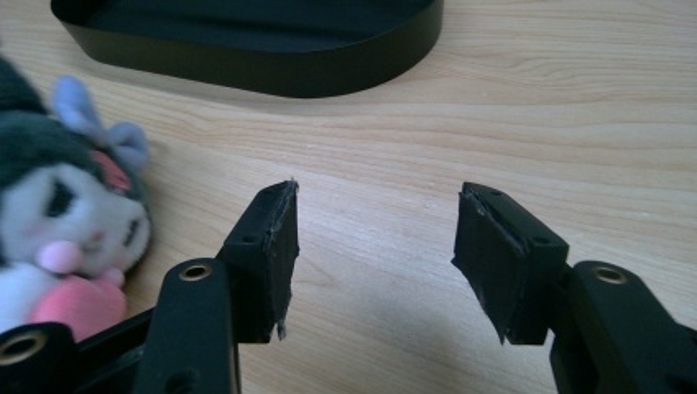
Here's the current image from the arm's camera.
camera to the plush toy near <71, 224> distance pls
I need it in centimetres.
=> About 11.5 cm.
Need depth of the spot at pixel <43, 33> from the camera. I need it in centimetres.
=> About 29.9 cm.
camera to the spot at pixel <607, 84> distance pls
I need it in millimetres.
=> About 183 mm.
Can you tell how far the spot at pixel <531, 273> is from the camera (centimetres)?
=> About 7.0 cm.
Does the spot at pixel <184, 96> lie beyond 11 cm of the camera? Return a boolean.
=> True
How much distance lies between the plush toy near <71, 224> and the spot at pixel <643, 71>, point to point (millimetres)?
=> About 264 mm.
